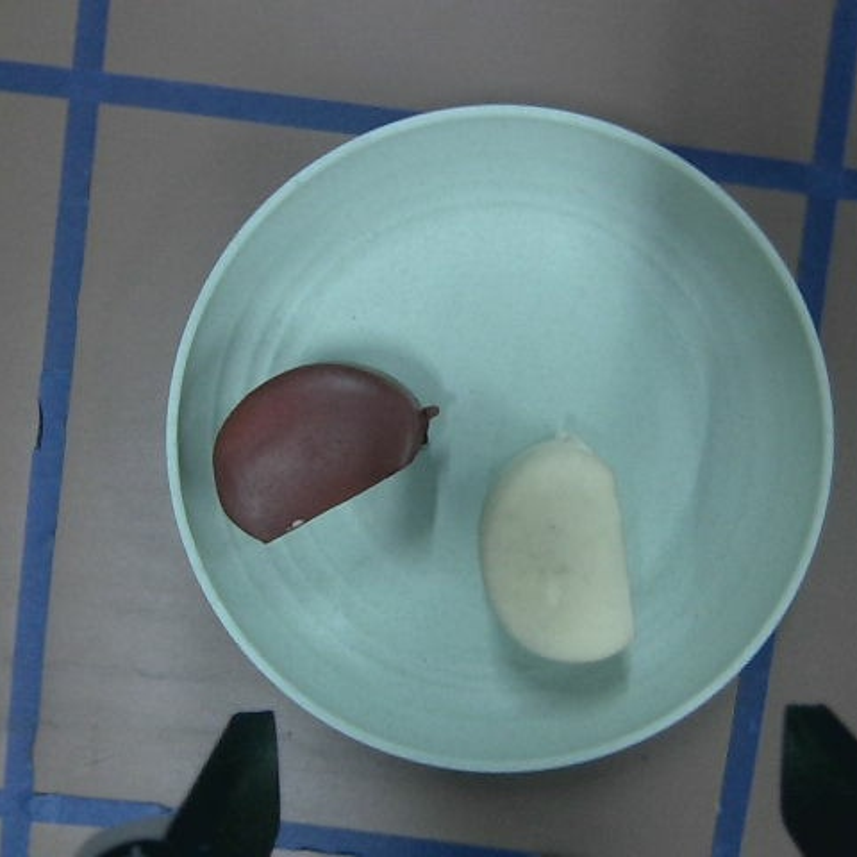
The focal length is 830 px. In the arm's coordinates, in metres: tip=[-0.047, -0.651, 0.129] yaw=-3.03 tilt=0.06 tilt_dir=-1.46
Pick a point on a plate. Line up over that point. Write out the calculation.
Plate: at (529, 263)
Where the gripper would land: (503, 620)
Offset right in the image ≈ 0.010 m
Offset up in the image ≈ 0.107 m
Image right, in the arm's axes = (cos(yaw), sin(yaw)) = (cos(-3.03), sin(-3.03)) = (-0.994, -0.111)
Image up, in the arm's axes = (-sin(yaw), cos(yaw)) = (0.111, -0.994)
Move = offset right × image right + offset up × image up = 0.010 × (-0.994, -0.111) + 0.107 × (0.111, -0.994) = (0.002, -0.107) m
New position = tip + move = (-0.047, -0.651) + (0.002, -0.107) = (-0.045, -0.758) m
Length of the move = √(0.002² + (-0.107)²) = 0.107 m
Lined up already (within 0.02 m)? 0.107 ≥ 0.02, so no
